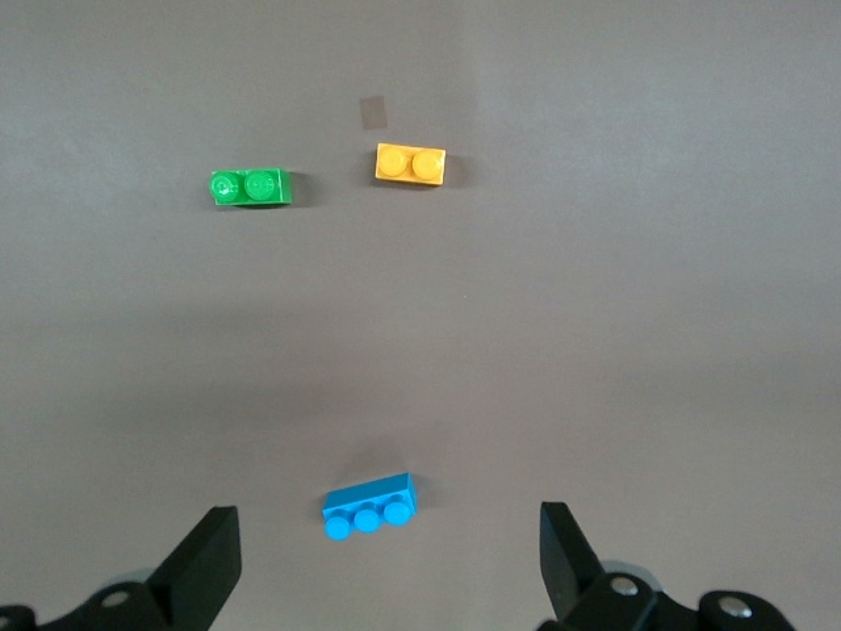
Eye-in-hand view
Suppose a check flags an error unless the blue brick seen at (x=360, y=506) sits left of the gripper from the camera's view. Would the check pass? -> yes
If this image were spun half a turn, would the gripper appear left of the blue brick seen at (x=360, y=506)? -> yes
